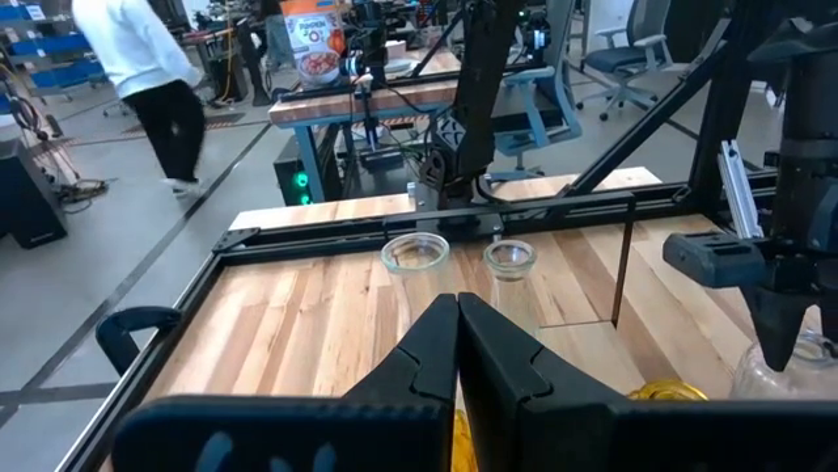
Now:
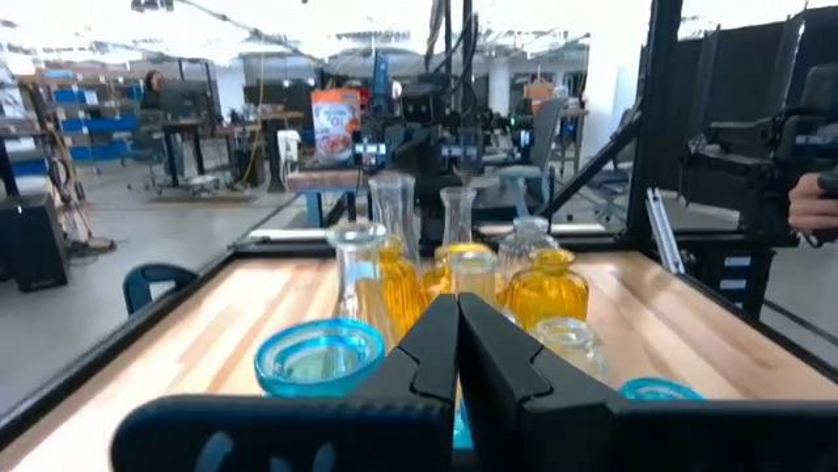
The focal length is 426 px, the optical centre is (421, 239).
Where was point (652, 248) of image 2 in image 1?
[721, 209]
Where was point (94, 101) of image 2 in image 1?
[41, 16]
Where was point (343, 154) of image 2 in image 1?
[329, 74]
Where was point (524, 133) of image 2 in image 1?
[538, 32]
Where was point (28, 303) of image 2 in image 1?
[33, 259]
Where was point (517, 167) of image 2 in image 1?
[528, 71]
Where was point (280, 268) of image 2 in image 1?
[280, 275]
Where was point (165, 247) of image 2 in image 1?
[158, 183]
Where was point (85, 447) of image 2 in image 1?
out of view
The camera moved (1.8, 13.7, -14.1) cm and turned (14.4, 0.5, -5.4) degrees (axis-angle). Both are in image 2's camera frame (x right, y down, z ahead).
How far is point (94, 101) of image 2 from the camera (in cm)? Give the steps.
Match in image 1: (41, 16)
Lens distortion: small
Without the rotation = (41, 16) rotated by (-14.4, -0.5, 5.4) degrees = (88, 107)
Shift in x = 88 - 94 = -6 px, too small to triangulate
Depth: about 476.4 cm
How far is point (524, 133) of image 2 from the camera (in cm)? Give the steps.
Match in image 1: (538, 32)
Lens distortion: small
Without the rotation = (538, 32) rotated by (-14.4, -0.5, 5.4) degrees = (538, 163)
Shift in y = 163 - 133 = 30 px
Pixels from centre = 163 - 239 = -76 px
Depth = (focal length * move down - pixels from centre * move ahead) / shift = (426 * 13.7 - (-76) * (-14.1)) / 30 = (5836.2 - 1071.6) / 30 = 4764.6 / 30 = 158.8 cm
